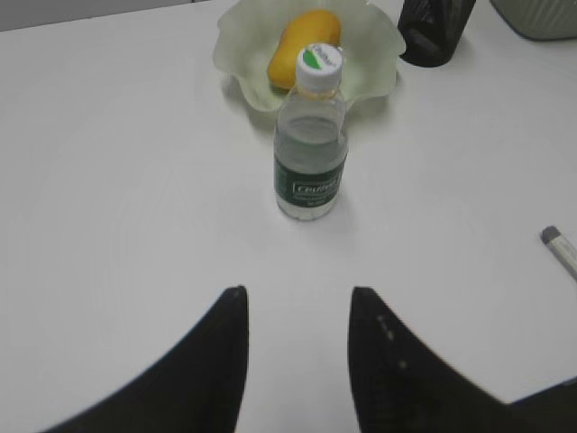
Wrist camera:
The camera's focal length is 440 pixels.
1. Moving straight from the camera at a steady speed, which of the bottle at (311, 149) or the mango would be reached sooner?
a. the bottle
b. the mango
a
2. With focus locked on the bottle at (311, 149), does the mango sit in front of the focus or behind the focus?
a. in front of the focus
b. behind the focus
b
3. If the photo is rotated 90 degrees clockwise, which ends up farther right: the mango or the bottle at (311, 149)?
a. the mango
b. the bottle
a
